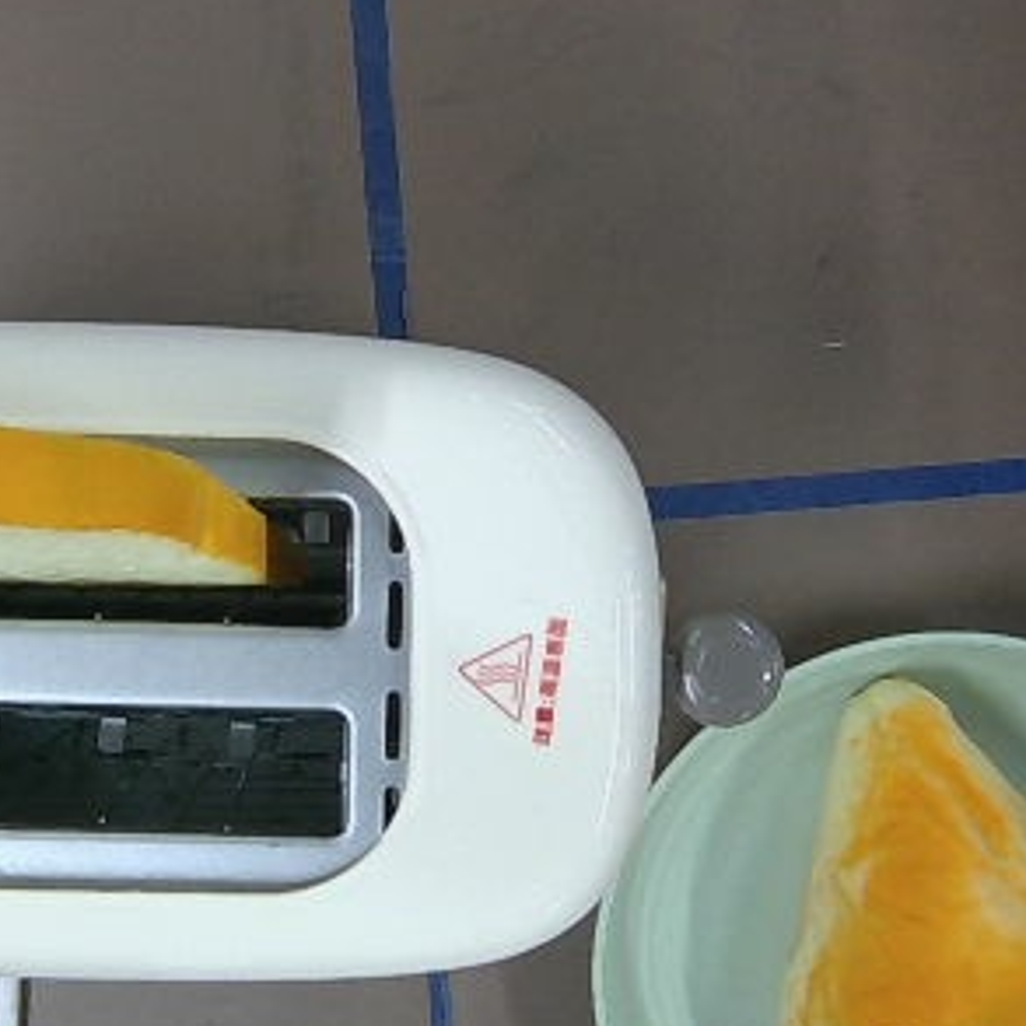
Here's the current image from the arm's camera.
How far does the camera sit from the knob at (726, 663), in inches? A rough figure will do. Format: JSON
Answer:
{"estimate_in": 13}
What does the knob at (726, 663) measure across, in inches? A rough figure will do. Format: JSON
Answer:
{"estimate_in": 1}
